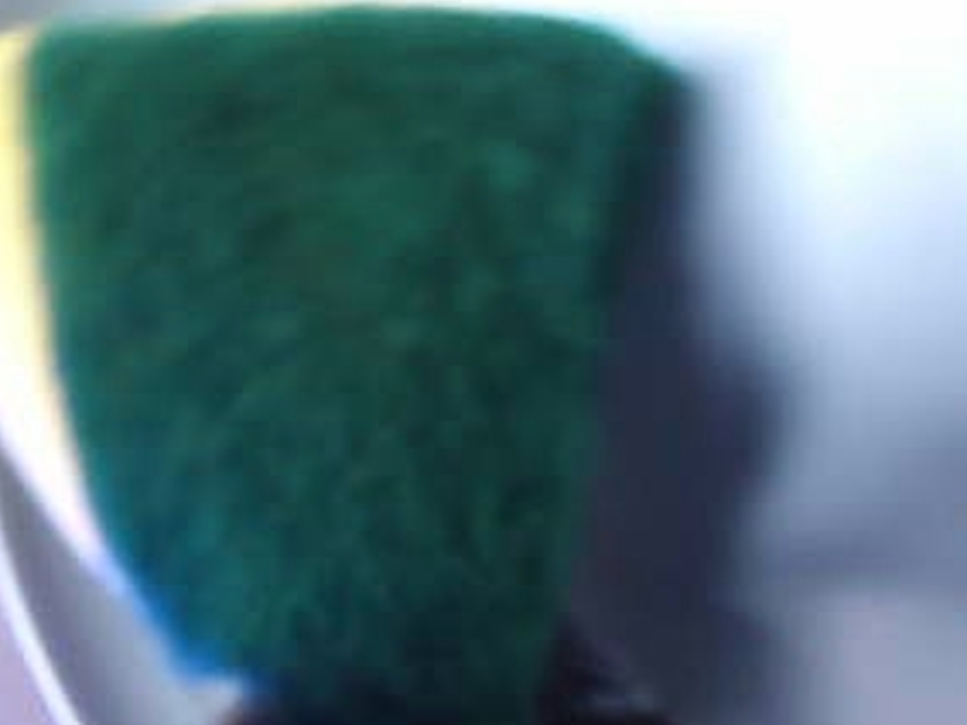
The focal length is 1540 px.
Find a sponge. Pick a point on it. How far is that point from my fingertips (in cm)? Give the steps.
Where the fingertips would meet: pixel (432, 604), depth: about 13.4 cm
Sponge: pixel (275, 268), depth: about 10.8 cm
Ahead = object depth - fingertip depth = 10.8 - 13.4 = -2.6 cm
Right of the fingertips: about -1.1 cm
Down from the fingertips: about -2.9 cm
Straight-line distance = sqrt(ahead^2 + right^2 + down^2) = sqrt((-2.6)^2 + (-1.1)^2 + (-2.9)^2) = 4.0 cm
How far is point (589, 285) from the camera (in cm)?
11.5
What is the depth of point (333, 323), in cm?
10.5
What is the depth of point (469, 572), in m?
0.101
